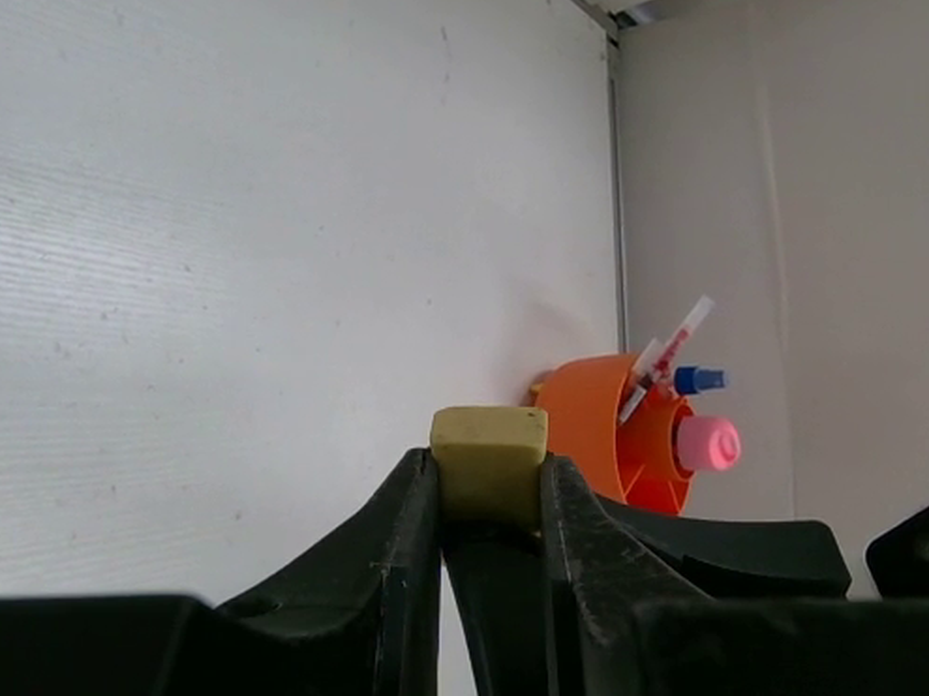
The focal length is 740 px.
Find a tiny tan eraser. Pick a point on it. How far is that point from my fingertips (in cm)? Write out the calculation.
Where the fingertips would meet: pixel (500, 467), depth ≈ 14.9 cm
Tiny tan eraser: pixel (488, 451), depth ≈ 13.8 cm
Ahead = object depth − fingertip depth = 13.8 − 14.9 = -1.1 cm
Right of the fingertips ≈ -0.2 cm
Down from the fingertips ≈ -0.4 cm
Total distance = √(ahead² + right² + down²) = √((-1.1)² + (-0.2)² + (-0.4)²) = 1.2 cm
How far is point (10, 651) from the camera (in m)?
0.033
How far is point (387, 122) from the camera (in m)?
0.493
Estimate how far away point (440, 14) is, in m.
0.545
